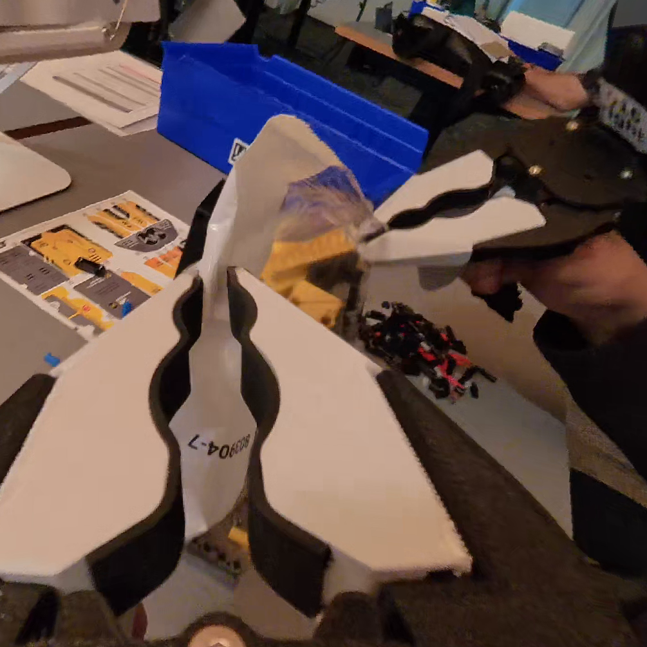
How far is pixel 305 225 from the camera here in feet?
0.593

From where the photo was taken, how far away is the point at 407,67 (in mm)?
1774

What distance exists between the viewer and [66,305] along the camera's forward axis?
0.339 metres

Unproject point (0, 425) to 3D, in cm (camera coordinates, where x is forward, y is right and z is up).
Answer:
(7.5, -5.2, -1.6)

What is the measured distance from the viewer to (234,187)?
5.54 inches

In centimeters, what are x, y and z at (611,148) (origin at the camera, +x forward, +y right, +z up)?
(32.2, 15.1, 9.6)

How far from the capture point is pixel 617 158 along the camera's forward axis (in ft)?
1.041

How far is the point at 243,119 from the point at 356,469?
1.827 ft

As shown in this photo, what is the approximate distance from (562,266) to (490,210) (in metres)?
0.070

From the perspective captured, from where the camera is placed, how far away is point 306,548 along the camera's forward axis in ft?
0.225

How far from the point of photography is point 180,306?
0.367 ft

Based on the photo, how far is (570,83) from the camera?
185.2 cm

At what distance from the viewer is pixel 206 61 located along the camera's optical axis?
652mm

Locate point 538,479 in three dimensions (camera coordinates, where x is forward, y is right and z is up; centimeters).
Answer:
(42.2, 15.1, -11.4)

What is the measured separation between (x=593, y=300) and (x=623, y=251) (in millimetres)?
33
